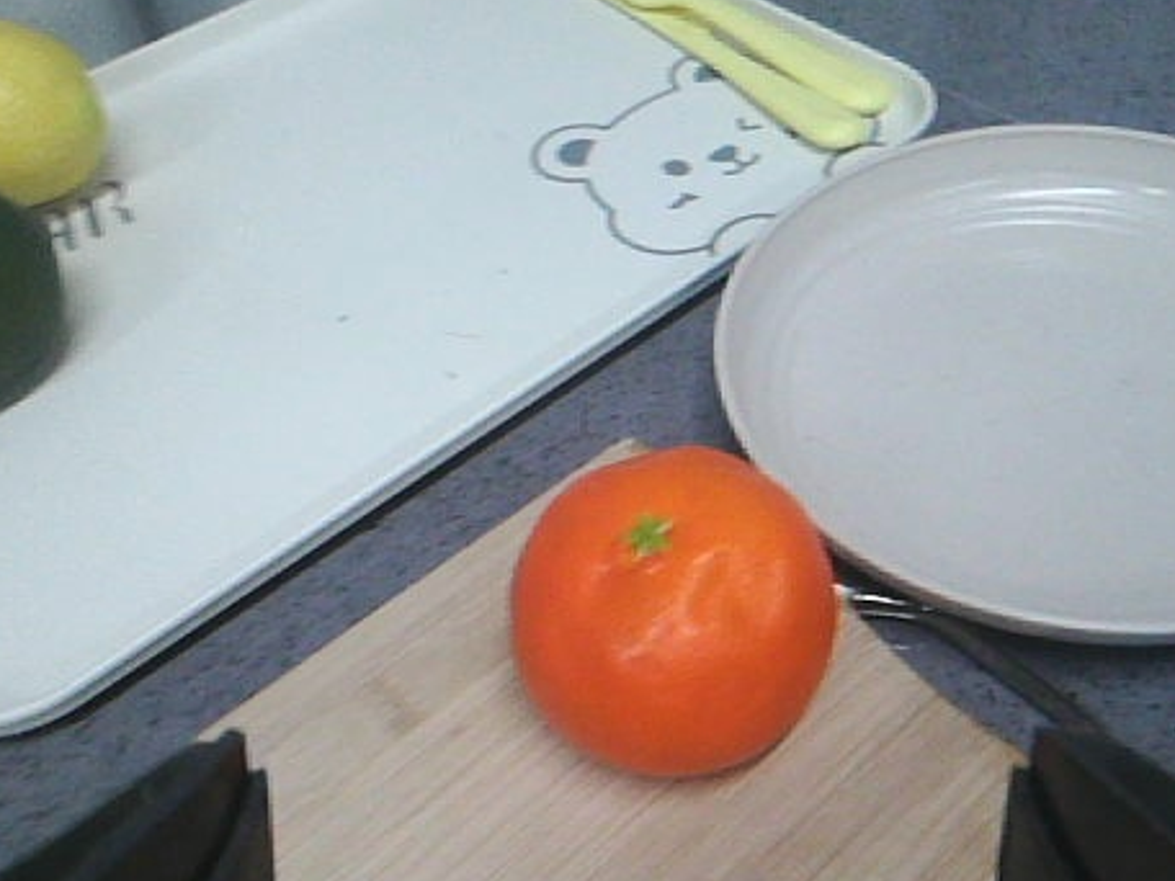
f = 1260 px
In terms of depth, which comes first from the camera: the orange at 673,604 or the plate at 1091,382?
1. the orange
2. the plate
1
